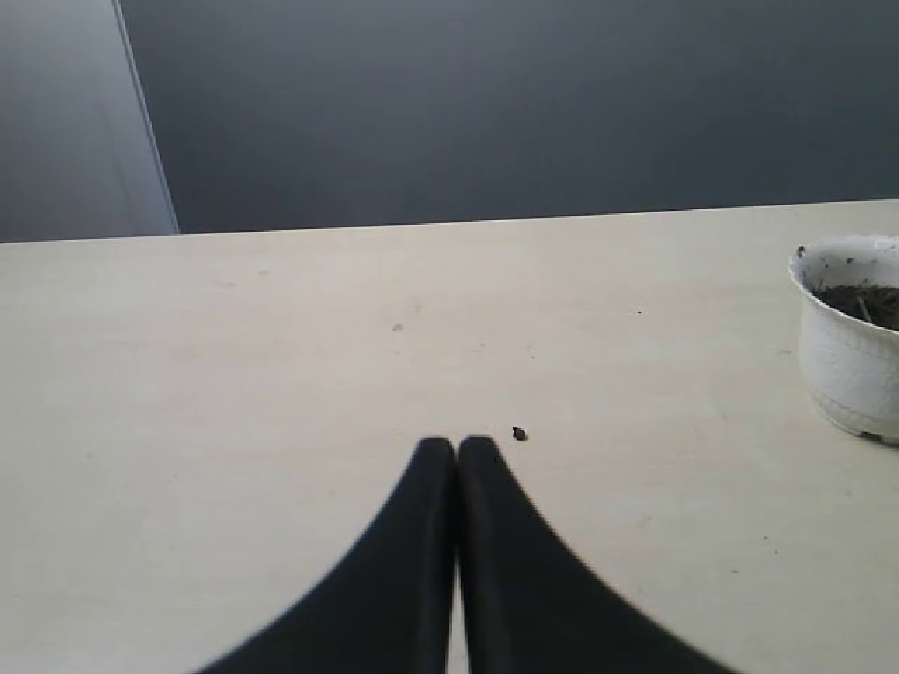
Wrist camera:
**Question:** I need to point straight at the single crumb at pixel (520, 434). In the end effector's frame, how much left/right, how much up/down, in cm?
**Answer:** Right: 4.3 centimetres; down: 15.1 centimetres

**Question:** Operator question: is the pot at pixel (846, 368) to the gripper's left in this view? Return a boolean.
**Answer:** False

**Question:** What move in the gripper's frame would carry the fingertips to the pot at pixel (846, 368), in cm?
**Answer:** Right: 22.6 centimetres; down: 10.1 centimetres; forward: 25.9 centimetres

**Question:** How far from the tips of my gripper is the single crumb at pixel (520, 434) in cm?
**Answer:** 31.1 centimetres

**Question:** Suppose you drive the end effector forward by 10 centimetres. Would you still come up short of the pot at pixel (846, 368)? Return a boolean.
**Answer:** True

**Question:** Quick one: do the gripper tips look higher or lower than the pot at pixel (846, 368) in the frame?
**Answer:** Lower

